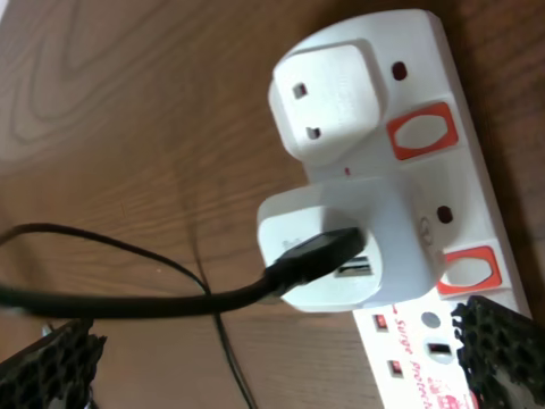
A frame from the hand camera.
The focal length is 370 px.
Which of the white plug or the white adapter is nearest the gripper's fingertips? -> The white adapter
